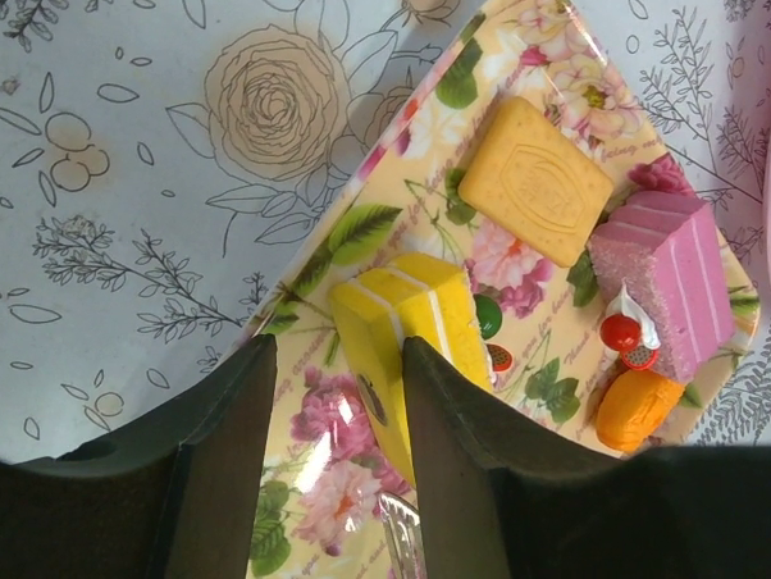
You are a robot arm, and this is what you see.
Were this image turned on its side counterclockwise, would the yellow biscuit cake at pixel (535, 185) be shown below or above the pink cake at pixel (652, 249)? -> below
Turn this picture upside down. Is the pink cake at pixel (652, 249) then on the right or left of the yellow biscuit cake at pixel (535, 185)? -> left
